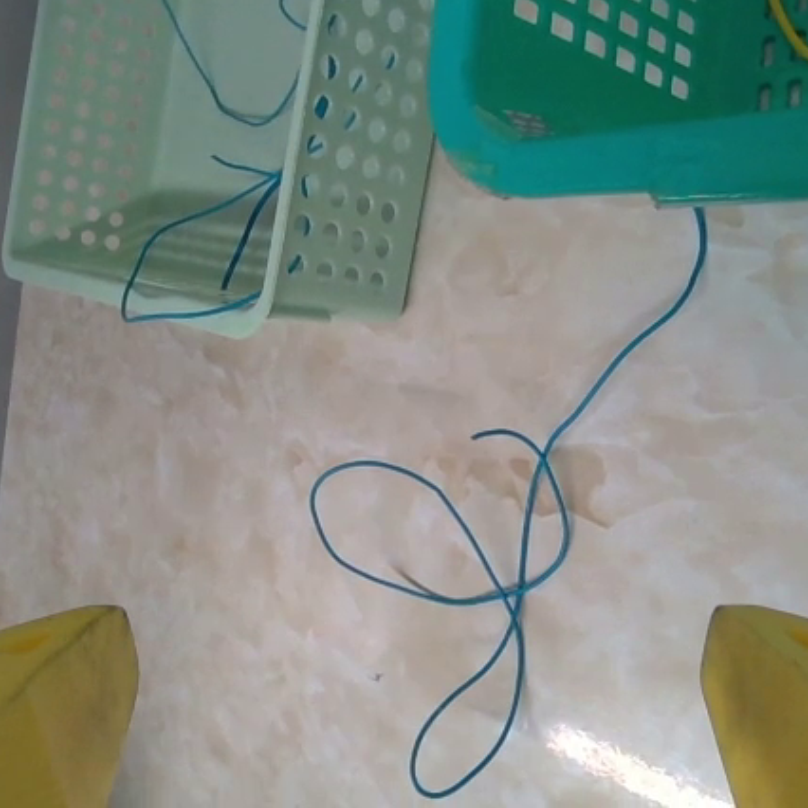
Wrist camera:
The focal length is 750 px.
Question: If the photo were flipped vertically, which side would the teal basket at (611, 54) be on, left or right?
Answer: right

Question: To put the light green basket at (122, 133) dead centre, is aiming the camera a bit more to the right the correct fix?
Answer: no

